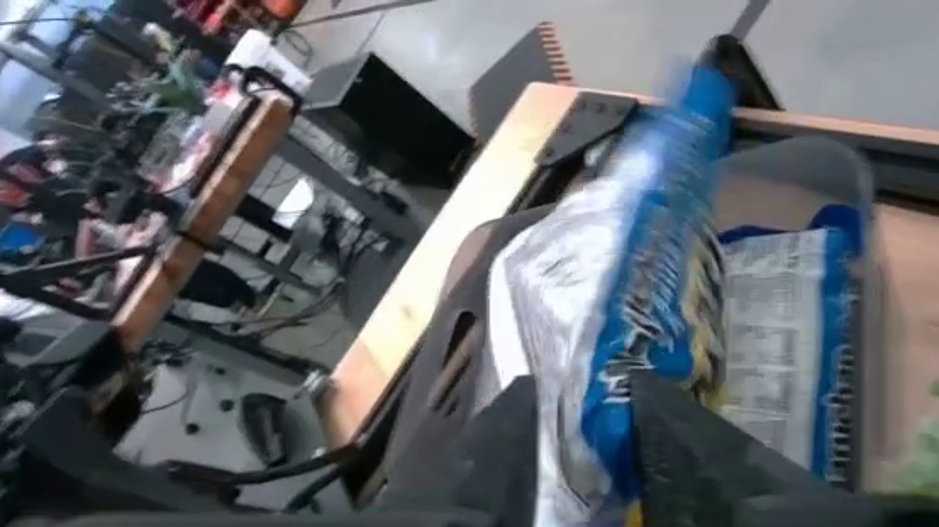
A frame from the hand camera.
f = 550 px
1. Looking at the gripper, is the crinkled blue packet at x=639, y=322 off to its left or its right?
Right
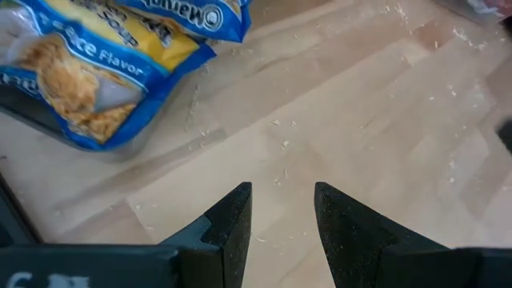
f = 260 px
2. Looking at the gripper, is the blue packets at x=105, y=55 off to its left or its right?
Left
